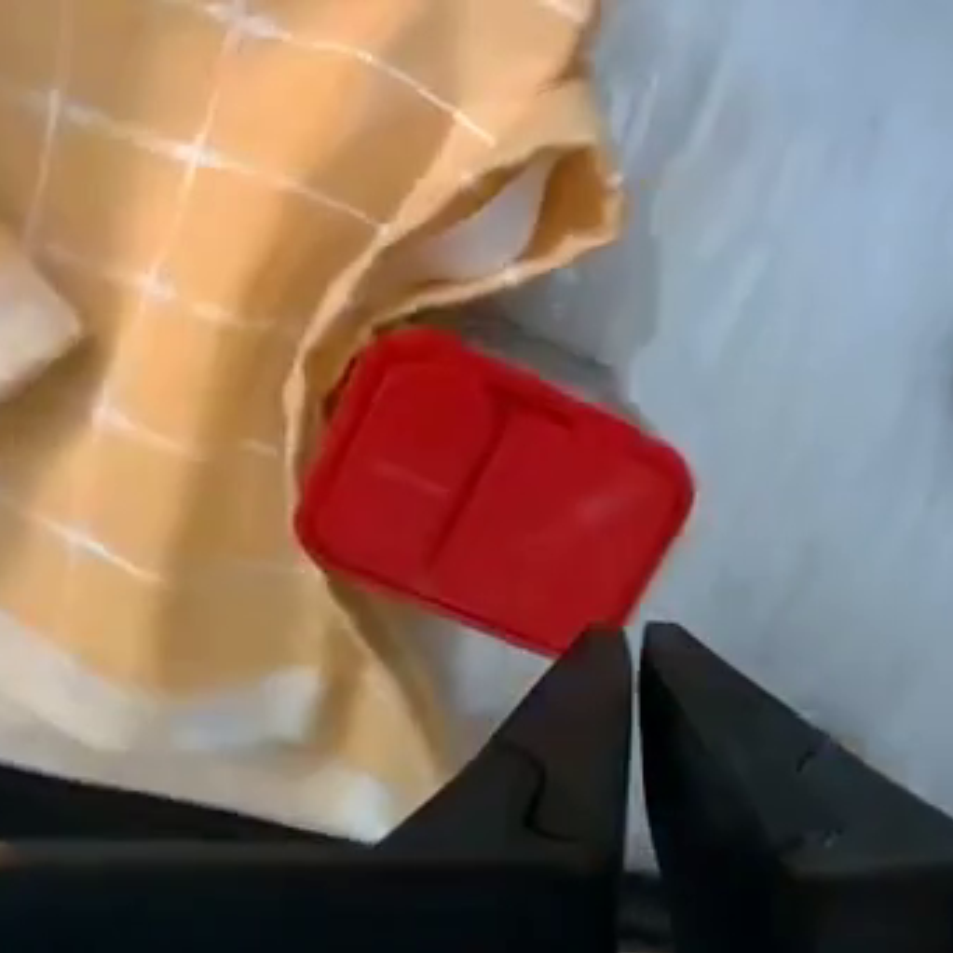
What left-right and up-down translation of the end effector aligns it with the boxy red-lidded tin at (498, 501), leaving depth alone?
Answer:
0.8 in left; 0.1 in up
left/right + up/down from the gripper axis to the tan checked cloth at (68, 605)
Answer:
5.0 in left; 1.5 in down
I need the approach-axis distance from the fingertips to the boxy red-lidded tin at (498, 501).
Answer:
Approx. 2.0 in
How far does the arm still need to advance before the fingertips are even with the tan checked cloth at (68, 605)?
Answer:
Approx. 3.8 in
